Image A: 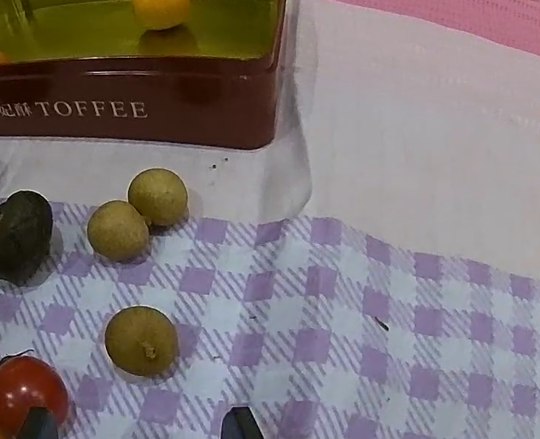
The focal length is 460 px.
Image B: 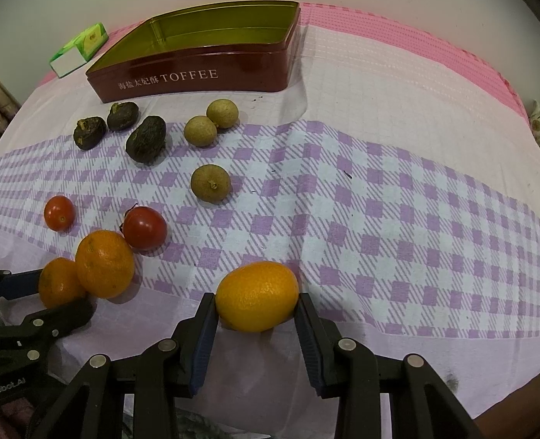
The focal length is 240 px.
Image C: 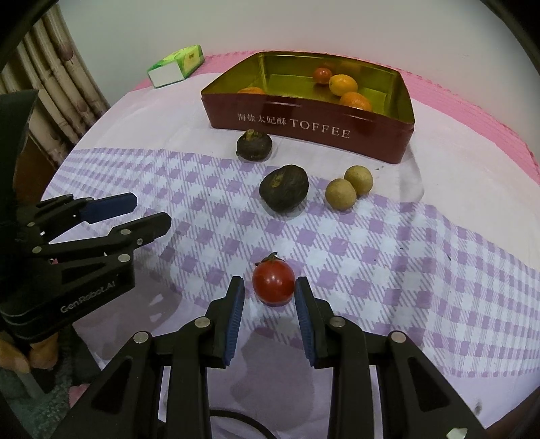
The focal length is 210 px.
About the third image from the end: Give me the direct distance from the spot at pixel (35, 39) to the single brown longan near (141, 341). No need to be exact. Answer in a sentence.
They're about 279 mm apart.
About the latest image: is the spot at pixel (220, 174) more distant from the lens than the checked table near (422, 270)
Yep
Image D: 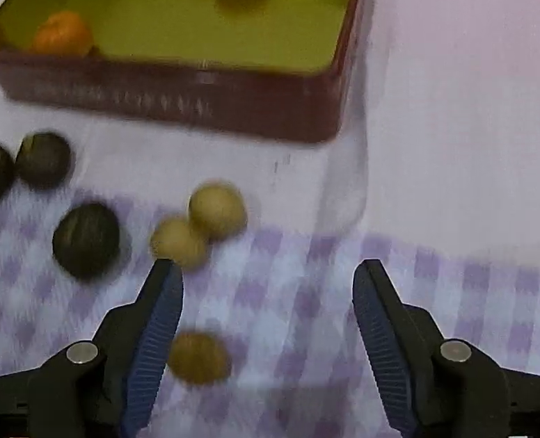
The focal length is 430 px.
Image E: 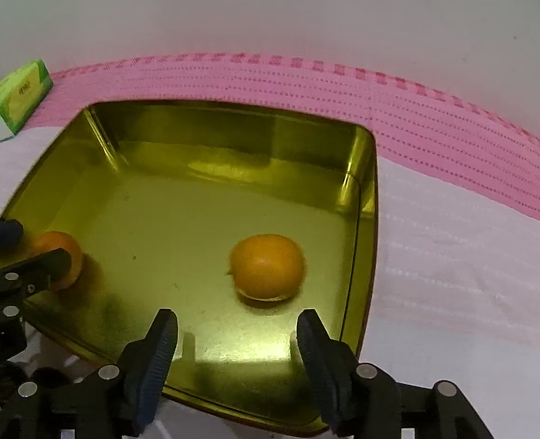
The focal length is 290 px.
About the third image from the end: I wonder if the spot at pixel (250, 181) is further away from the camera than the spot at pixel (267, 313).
Yep
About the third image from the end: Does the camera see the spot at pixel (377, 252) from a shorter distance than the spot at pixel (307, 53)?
Yep
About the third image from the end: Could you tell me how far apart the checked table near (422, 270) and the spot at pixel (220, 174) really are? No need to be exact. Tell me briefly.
Best guess: 194 mm.
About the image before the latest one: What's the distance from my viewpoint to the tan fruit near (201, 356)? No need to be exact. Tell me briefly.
Depth: 155 mm.
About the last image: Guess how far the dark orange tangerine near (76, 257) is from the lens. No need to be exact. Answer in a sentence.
That's 154 mm.
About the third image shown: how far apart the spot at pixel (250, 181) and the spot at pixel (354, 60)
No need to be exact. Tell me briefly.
Best guess: 256 mm.
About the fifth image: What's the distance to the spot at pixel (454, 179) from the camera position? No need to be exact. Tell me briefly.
Roughly 218 mm.
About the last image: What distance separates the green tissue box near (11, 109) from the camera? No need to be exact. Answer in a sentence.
Its depth is about 255 mm.
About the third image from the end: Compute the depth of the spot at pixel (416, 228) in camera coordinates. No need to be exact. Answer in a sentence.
The spot at pixel (416, 228) sits about 137 mm away.
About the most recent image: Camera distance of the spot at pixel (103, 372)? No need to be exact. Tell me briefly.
Somewhere near 65 mm.
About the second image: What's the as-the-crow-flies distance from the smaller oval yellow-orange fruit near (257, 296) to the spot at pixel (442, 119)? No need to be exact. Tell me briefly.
Roughly 252 mm in a straight line.
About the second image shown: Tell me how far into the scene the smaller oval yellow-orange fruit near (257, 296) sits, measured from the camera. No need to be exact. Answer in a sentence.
That's 97 mm.
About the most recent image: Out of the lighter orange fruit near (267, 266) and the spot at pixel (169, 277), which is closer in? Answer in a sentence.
The lighter orange fruit near (267, 266) is nearer.
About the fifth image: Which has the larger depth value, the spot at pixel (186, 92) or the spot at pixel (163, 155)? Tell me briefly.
Probably the spot at pixel (186, 92).
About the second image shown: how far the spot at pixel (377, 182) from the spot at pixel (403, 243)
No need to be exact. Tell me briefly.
Best guess: 47 mm.
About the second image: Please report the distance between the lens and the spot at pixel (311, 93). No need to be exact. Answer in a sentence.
I'd say 186 mm.
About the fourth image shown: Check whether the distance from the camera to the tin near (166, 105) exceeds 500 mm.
Nope
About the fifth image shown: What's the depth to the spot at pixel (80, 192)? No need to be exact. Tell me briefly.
About 207 mm.
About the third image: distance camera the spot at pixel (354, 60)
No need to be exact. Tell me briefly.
214 mm.
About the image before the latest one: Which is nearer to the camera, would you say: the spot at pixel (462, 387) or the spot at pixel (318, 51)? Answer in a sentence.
That's the spot at pixel (462, 387).
